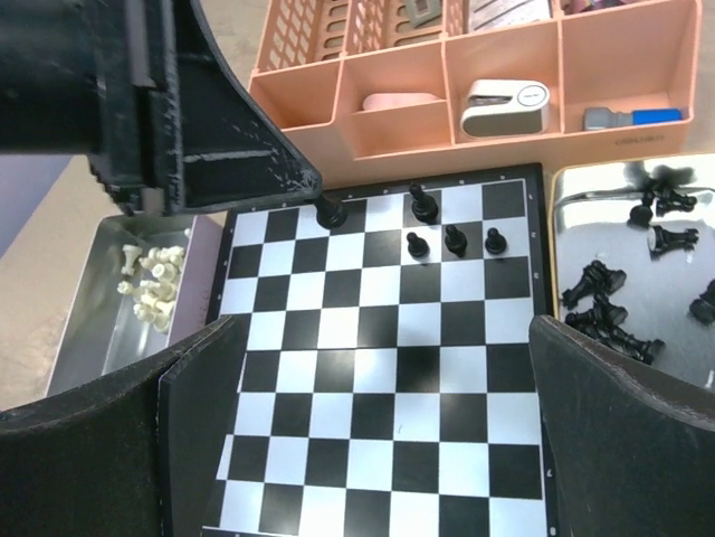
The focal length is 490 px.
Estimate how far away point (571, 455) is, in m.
0.12
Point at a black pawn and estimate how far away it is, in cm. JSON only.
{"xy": [495, 245], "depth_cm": 34.9}
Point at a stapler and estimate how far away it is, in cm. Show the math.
Pixel: (508, 103)
Opposite edges: (466, 108), (547, 108)
Size in the image = 547 - 466 = 81 px
Physical size ≈ 5.9 cm
Depth = focal length * physical size / size in the image = 490 * 5.9 / 81 = 35.7 cm
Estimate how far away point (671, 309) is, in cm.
31.5
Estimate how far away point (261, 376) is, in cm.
37.4
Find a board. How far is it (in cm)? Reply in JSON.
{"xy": [387, 444], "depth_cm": 32.6}
